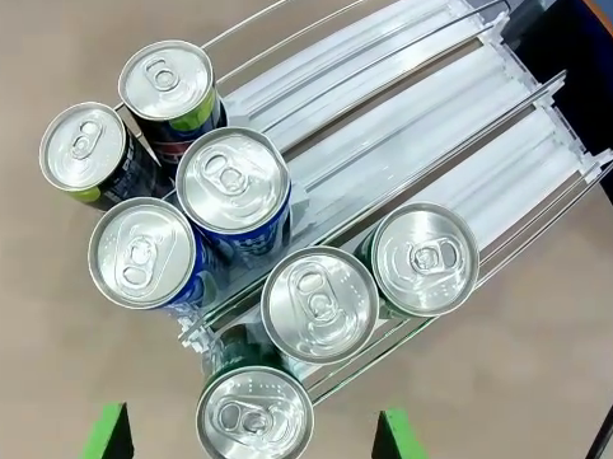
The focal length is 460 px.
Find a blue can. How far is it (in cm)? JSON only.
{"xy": [233, 182], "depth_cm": 20.2}
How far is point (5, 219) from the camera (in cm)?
36.2
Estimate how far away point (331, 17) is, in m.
0.346
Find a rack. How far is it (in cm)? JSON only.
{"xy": [407, 106], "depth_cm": 33.3}
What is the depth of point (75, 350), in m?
0.349
